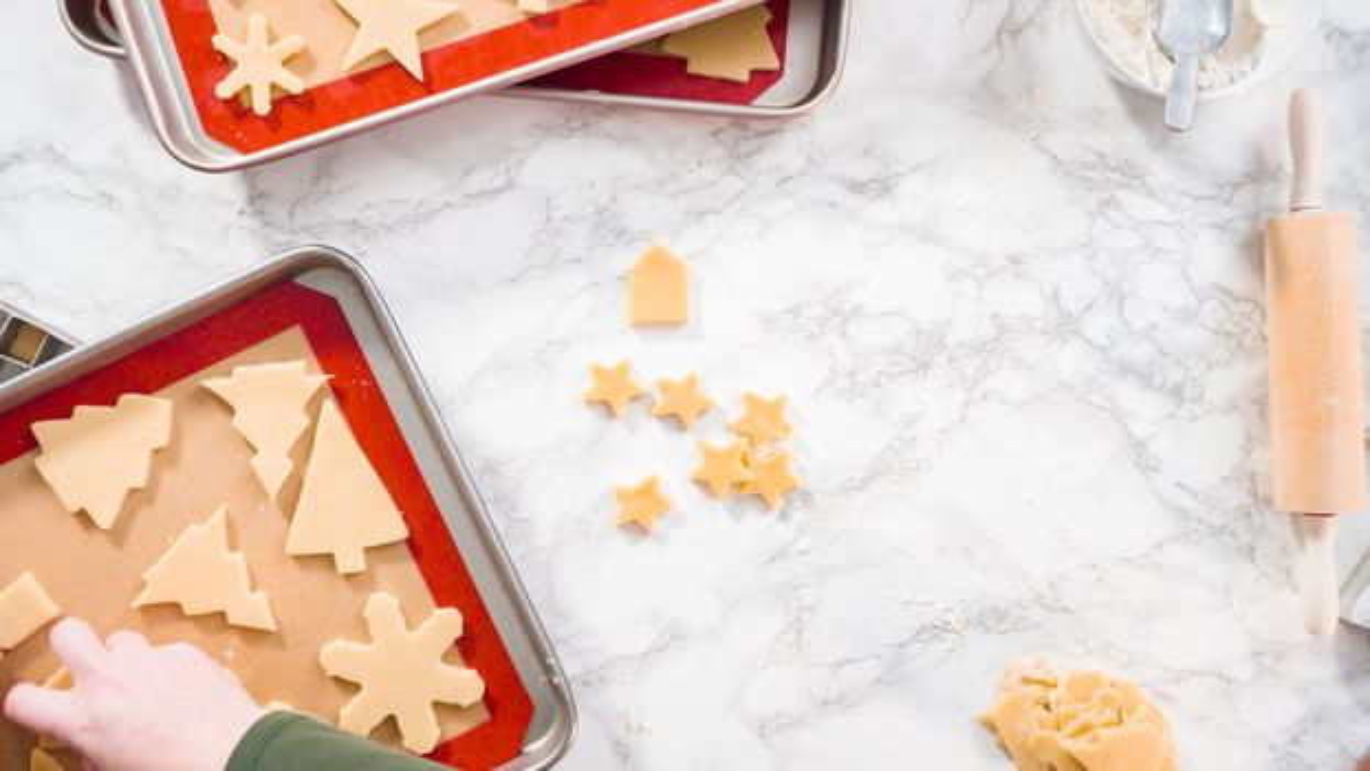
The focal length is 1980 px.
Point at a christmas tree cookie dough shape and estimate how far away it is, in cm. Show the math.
Pixel: (342, 501)
Opposite edges: (329, 402), (351, 571)
Size in pixels = sqrt((351 - 329)^2 + (571 - 402)^2) = 170 px
Physical size: about 11.9 cm
Depth = focal length * physical size / size in pixels = 1980 * 11.9 / 170 = 138.6 cm
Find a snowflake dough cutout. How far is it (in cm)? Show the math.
Pixel: (401, 672)
Opposite edges: (333, 642), (470, 706)
Size in pixels = sqrt((470 - 333)^2 + (706 - 642)^2) = 151 px
Physical size: about 10.5 cm
Depth = focal length * physical size / size in pixels = 1980 * 10.5 / 151 = 137.7 cm
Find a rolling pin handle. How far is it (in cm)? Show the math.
Pixel: (1307, 148)
Opposite edges: (1305, 89), (1307, 208)
Size in pixels = sqrt((1307 - 1305)^2 + (208 - 89)^2) = 119 px
Physical size: about 8.6 cm
Depth = focal length * physical size / size in pixels = 1980 * 8.6 / 119 = 143.1 cm
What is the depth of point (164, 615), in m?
1.378
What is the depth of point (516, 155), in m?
1.456
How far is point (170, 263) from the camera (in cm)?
143.6
